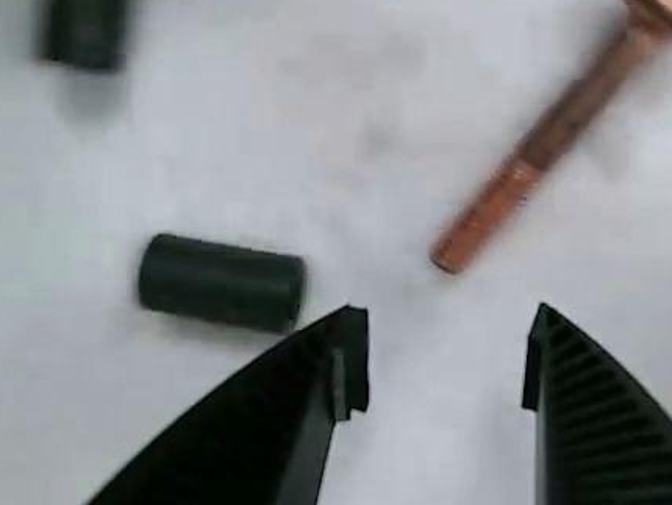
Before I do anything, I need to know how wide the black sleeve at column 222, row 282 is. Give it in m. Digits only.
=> 0.018
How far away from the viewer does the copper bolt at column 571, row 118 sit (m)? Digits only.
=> 0.151
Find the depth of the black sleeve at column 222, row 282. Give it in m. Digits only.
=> 0.156
